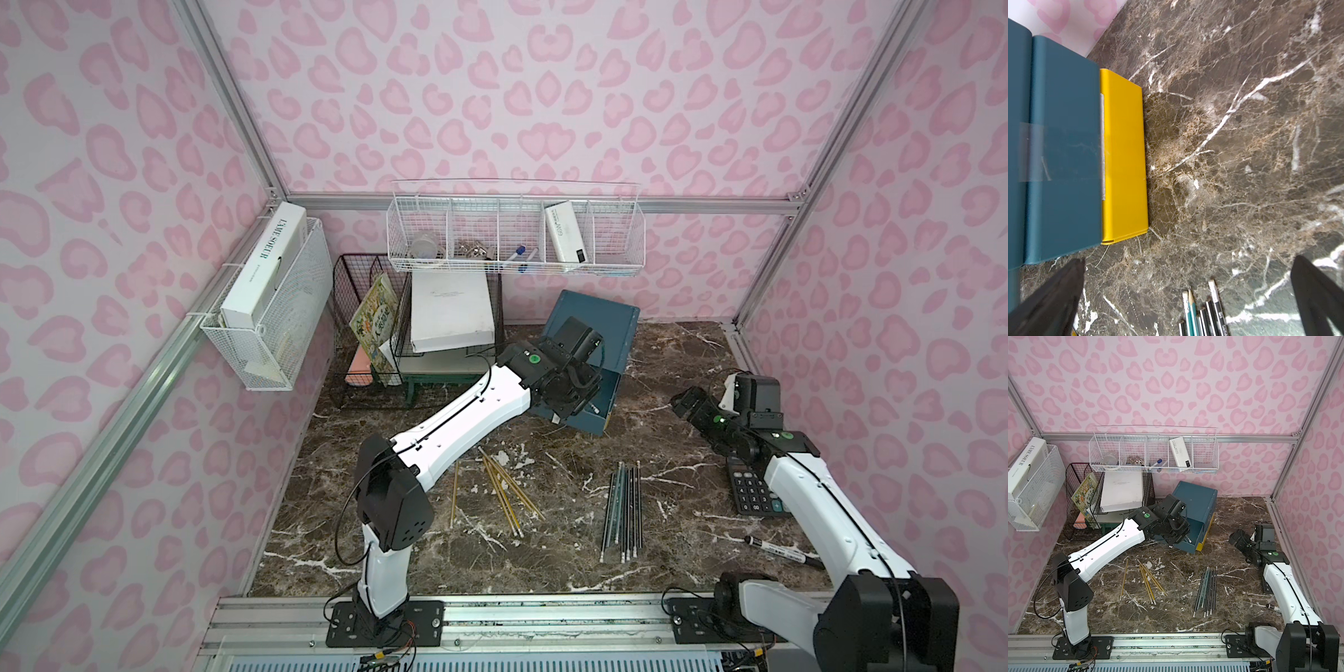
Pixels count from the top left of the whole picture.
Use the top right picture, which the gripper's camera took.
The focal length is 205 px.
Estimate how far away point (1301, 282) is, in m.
0.086
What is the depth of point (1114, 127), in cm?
26.2
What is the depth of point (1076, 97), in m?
0.226
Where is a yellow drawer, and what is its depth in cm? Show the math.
Pixel: (1124, 154)
Edges: (1123, 78), (1125, 239)
Apparent size = √((1125 − 1123)² + (239 − 78)²) = 161 px
True size ≈ 20.1 cm
Distance from the camera = focal length × true size ÷ apparent size = 205 × 20.1 ÷ 161 = 25.6 cm
